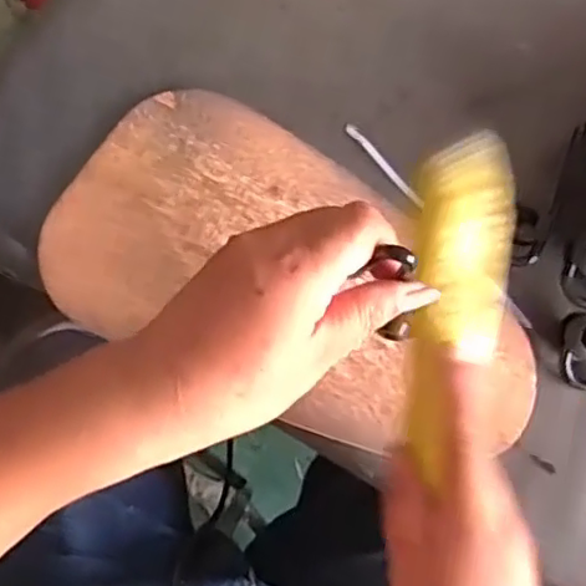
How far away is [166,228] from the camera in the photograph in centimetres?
50.4

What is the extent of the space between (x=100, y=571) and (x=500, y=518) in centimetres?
29.6

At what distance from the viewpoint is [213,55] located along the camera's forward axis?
0.559 metres

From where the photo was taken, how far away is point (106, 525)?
552mm

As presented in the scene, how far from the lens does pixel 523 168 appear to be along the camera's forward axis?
0.551 metres

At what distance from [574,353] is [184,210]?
29.0 centimetres

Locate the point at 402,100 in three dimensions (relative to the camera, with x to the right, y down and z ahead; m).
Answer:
(0.090, -0.160, 0.575)

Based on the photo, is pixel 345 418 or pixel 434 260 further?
pixel 345 418

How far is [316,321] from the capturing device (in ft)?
0.996

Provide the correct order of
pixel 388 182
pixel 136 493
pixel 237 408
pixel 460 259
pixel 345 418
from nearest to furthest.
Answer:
pixel 237 408, pixel 460 259, pixel 345 418, pixel 388 182, pixel 136 493

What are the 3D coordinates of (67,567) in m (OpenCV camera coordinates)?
(-0.165, 0.199, 0.516)

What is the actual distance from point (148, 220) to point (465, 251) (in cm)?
22.8

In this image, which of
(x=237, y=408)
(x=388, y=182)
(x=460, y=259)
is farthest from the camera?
(x=388, y=182)

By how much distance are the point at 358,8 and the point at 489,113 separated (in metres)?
0.148

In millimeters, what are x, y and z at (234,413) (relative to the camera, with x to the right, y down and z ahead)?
(-25, 49, 294)

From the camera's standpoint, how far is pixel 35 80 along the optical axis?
0.514 meters

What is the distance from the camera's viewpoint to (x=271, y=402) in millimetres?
302

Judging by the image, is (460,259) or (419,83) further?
(419,83)

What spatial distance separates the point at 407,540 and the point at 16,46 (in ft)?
1.466

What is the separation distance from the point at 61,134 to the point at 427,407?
0.338m

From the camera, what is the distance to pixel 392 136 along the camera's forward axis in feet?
1.840

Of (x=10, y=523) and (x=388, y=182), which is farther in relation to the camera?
(x=388, y=182)

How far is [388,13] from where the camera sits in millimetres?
597
